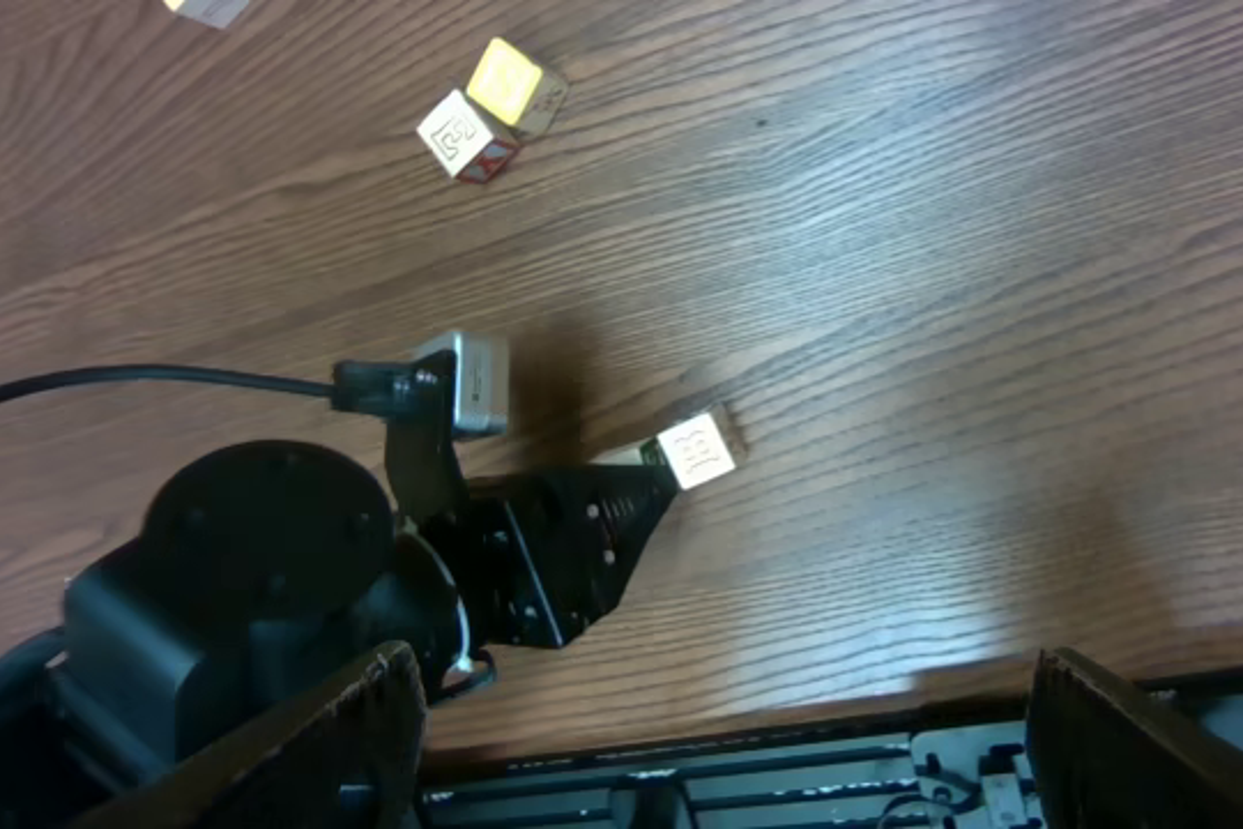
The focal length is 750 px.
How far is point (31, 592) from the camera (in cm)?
53.3
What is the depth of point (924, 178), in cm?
34.0
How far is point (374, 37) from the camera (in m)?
0.390
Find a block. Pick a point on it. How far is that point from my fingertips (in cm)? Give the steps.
Where the fingertips would meet: at (719, 685), depth: about 9.5 cm
Block: at (475, 146), depth: about 35.6 cm
Forward = object depth - fingertip depth = 35.6 - 9.5 = 26.1 cm
Right of the fingertips: about -11.7 cm
Down from the fingertips: about -16.1 cm
Straight-line distance = sqrt(forward^2 + right^2 + down^2) = sqrt(26.1^2 + (-11.7)^2 + (-16.1)^2) = 32.8 cm
